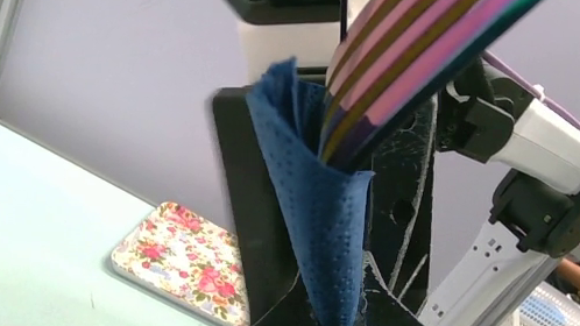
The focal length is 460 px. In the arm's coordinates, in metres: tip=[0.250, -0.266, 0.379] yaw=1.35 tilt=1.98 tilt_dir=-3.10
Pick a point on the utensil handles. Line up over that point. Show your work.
Utensil handles: at (460, 18)
Spot straight below the gripper: below the image
Gap right in the image: about -0.023 m
Gap up in the image: about -0.069 m (as if seen from straight overhead; perspective puts the point's pixel above the landing spot)
Image right, in the arm's axes = (cos(yaw), sin(yaw)) = (cos(1.35), sin(1.35)) = (0.219, 0.976)
Image up, in the arm's axes = (-sin(yaw), cos(yaw)) = (-0.976, 0.219)
Move = gap right * image right + gap up * image up = -0.023 * (0.219, 0.976) + (-0.069) * (-0.976, 0.219) = (0.062, -0.038) m
Target = tip + move = (0.250, -0.266) + (0.062, -0.038) = (0.312, -0.304) m
Length of the move = sqrt(0.062^2 + (-0.038)^2) = 0.073 m
Lined up already (within 0.02 m)? 0.073 >= 0.02, so no
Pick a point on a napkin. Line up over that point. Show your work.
Napkin: at (316, 215)
Spot straight below the gripper: below the image
Gap right in the image: about -0.024 m
Gap up in the image: about -0.062 m (as if seen from straight overhead; perspective puts the point's pixel above the landing spot)
Image right, in the arm's axes = (cos(yaw), sin(yaw)) = (cos(1.35), sin(1.35)) = (0.219, 0.976)
Image up, in the arm's axes = (-sin(yaw), cos(yaw)) = (-0.976, 0.219)
Move = gap right * image right + gap up * image up = -0.024 * (0.219, 0.976) + (-0.062) * (-0.976, 0.219) = (0.055, -0.037) m
Target = tip + move = (0.250, -0.266) + (0.055, -0.037) = (0.305, -0.303) m
Length of the move = sqrt(0.055^2 + (-0.037)^2) = 0.066 m
Lined up already (within 0.02 m)? 0.066 >= 0.02, so no
